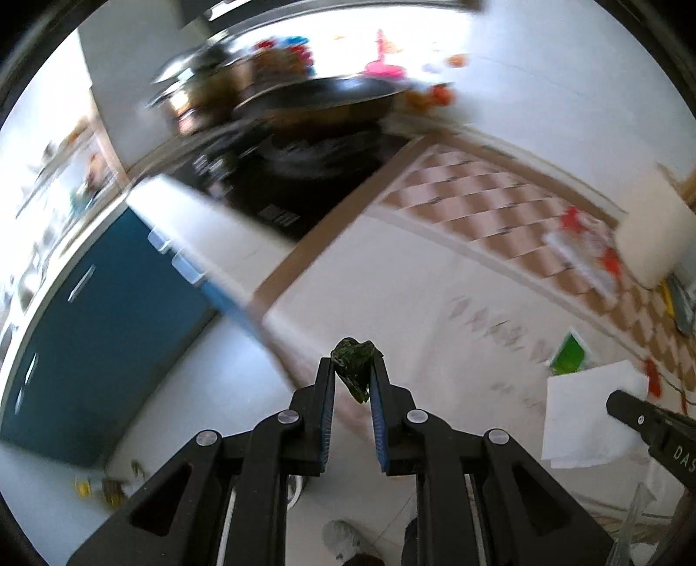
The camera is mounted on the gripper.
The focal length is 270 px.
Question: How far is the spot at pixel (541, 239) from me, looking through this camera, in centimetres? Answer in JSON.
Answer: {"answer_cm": 32.9}

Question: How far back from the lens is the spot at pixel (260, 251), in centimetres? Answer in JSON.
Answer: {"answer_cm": 37.0}

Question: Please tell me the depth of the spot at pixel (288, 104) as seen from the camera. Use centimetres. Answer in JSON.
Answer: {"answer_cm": 45.2}

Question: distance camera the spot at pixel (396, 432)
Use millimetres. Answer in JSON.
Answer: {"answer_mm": 75}

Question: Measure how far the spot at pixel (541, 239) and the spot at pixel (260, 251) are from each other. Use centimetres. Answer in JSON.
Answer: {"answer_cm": 43.8}

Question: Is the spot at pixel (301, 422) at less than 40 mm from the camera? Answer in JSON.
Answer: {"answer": false}

